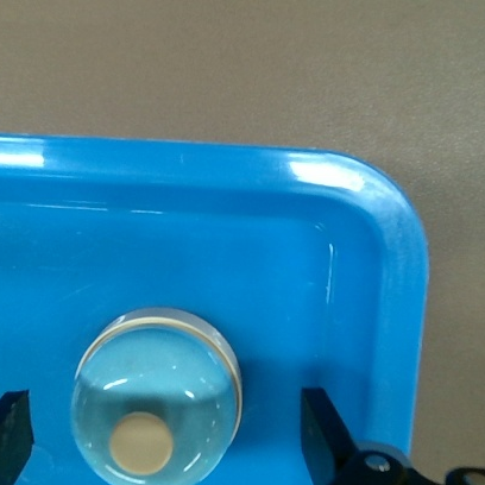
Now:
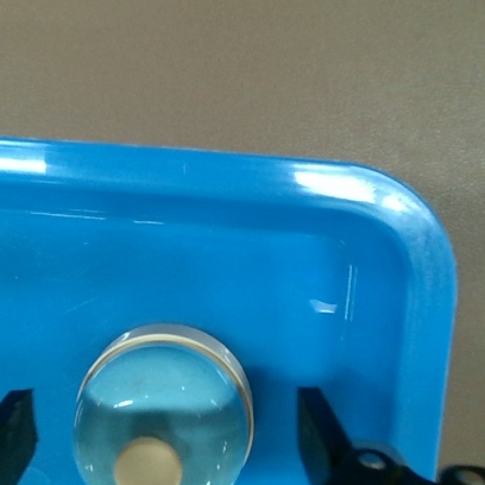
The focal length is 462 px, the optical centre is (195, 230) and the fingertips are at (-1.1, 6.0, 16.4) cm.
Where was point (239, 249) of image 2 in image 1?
[227, 235]
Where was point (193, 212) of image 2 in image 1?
[181, 201]
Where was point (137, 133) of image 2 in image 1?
[125, 126]
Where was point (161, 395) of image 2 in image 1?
[153, 373]
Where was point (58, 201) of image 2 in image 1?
[54, 193]
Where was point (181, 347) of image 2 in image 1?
[172, 329]
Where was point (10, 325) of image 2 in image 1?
[10, 312]
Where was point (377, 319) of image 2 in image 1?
[356, 299]
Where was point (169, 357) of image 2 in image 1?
[161, 338]
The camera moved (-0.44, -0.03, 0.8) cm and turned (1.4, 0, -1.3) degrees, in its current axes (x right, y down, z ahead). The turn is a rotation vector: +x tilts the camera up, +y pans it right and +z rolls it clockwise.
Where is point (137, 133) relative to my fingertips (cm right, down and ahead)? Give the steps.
In image 1: (125, 126)
Lens distortion: small
Corrected for the turn = (125, 126) rotated by (-1.4, 0, 1.3) degrees = (128, 136)
Parallax in x = 128 - 137 = -9 px, too small to triangulate
Estimated depth: about 17.1 cm
Right of the camera = (x - centre x) * depth / focal length = (137 - 195) * 17.1 / 462 = -2.1 cm
Down from the camera = (y - centre y) * depth / focal length = (133 - 230) * 17.1 / 462 = -3.6 cm
From the fingertips = (right, down, depth) - fingertips = (-2.1, -3.6, 17.1) - (-1.1, 6.0, 16.4) = (-1.0, -9.6, 0.7) cm
Between the fingers? no
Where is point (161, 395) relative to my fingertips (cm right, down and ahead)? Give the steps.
In image 1: (153, 373)
Lens distortion: small
Corrected for the turn = (153, 373) rotated by (-1.4, 0, 1.3) degrees = (149, 384)
Parallax in x = 149 - 161 = -12 px
Pixels from centre = 149 - 195 = -46 px
Depth = (focal length * move right - pixels from centre * move ahead) / parallax = (462 * (-0.44) - (-46) * 0.8) / (-12) = (-203.28 - (-36.8)) / (-12) = -166.48 / (-12) = 13.9 cm
Right of the camera = (x - centre x) * depth / focal length = (161 - 195) * 13.9 / 462 = -1.0 cm
Down from the camera = (y - centre y) * depth / focal length = (395 - 230) * 13.9 / 462 = 5.0 cm
From the fingertips = (right, down, depth) - fingertips = (-1.0, 5.0, 13.9) - (-1.1, 6.0, 16.4) = (0.1, -1.0, -2.5) cm
Between the fingers? maybe
